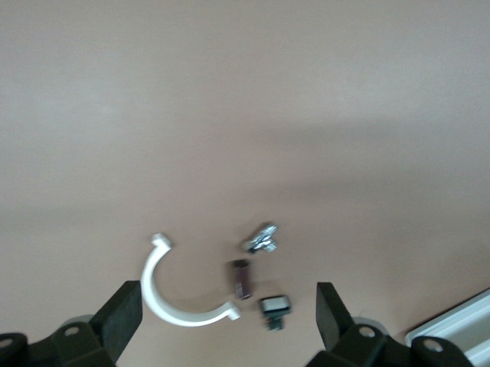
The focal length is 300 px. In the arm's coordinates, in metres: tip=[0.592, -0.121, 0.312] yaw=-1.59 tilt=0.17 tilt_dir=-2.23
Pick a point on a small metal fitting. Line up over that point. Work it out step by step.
Small metal fitting: at (261, 240)
Spot straight below the gripper: (213, 189)
Offset right in the image ≈ 0.075 m
Offset up in the image ≈ -0.086 m
Image right, in the arm's axes = (cos(yaw), sin(yaw)) = (cos(-1.59), sin(-1.59)) = (-0.019, -1.000)
Image up, in the arm's axes = (-sin(yaw), cos(yaw)) = (1.000, -0.019)
Move = offset right × image right + offset up × image up = 0.075 × (-0.019, -1.000) + (-0.086) × (1.000, -0.019) = (-0.087, -0.073) m
New position = tip + move = (0.592, -0.121) + (-0.087, -0.073) = (0.505, -0.194) m
Length of the move = √((-0.087)² + (-0.073)²) = 0.114 m
Lined up before the move (within 0.02 m)? 0.114 ≥ 0.02, so no
